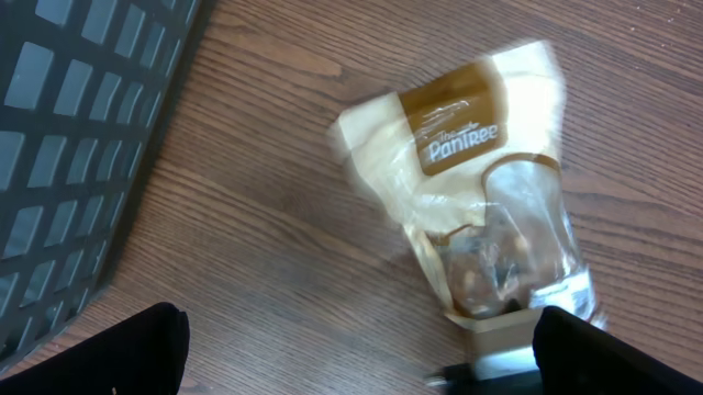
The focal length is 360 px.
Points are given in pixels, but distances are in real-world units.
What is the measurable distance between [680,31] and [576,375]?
0.311 meters

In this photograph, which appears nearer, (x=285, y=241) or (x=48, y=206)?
(x=48, y=206)

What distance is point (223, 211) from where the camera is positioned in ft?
0.936

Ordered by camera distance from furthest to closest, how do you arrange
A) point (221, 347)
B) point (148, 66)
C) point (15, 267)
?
point (221, 347), point (148, 66), point (15, 267)

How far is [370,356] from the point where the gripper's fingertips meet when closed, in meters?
0.214

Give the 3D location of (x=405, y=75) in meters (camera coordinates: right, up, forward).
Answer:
(0.039, 0.094, 0.271)

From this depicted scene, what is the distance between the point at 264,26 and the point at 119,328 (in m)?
0.254

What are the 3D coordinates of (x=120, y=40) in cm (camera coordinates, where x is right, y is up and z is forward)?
(-11.7, 8.0, 17.7)

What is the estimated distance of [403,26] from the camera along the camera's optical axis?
0.269m

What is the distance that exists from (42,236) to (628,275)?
0.385 metres

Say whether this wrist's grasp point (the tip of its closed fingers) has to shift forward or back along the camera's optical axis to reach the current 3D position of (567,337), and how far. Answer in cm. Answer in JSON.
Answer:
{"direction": "back", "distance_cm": 1.7}

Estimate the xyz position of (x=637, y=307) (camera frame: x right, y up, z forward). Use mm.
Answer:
(221, -85, 274)

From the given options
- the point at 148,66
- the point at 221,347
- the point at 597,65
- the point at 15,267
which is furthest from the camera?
the point at 221,347

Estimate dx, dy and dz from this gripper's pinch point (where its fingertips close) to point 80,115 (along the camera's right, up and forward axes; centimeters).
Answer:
(-13.2, 7.4, 7.6)

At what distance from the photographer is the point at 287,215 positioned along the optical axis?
283 millimetres

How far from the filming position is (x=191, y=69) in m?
0.278

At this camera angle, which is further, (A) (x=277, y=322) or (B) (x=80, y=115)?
(A) (x=277, y=322)

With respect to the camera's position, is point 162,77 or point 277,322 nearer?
point 162,77

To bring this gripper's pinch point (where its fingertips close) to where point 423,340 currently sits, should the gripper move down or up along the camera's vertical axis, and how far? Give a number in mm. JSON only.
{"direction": "down", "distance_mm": 80}

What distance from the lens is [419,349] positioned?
285 mm

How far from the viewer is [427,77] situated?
270mm

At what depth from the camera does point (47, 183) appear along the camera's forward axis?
16.8cm

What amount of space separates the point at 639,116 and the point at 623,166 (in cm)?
3.8

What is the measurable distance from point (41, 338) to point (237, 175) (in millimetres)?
159

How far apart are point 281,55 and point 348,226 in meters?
0.142

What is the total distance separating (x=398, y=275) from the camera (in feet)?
0.925

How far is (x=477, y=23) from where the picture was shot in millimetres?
266
